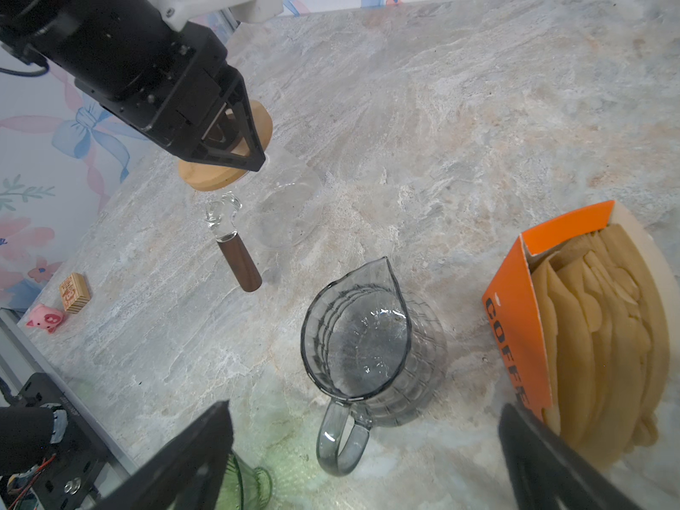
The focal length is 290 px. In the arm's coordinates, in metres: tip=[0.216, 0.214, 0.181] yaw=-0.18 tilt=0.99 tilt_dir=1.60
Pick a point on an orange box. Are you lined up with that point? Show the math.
Orange box: at (508, 298)
Going straight down, the gripper lands at: (426, 417)
Gap right in the picture ≈ 0.069 m
Gap up in the picture ≈ 0.063 m
Picture right, in the arm's axes = (cos(yaw), sin(yaw)) = (cos(-0.18), sin(-0.18)) = (0.984, -0.179)
Picture up, in the arm's axes = (-sin(yaw), cos(yaw)) = (0.179, 0.984)
Move = gap right · picture right + gap up · picture up = 0.069 · (0.984, -0.179) + 0.063 · (0.179, 0.984) = (0.079, 0.050) m
New position = tip + move = (0.216, 0.214) + (0.079, 0.050) = (0.295, 0.264) m
Length of the move = √(0.079² + 0.050²) = 0.093 m
Lined up (within 0.02 m)? 0.093 ≥ 0.02, so no
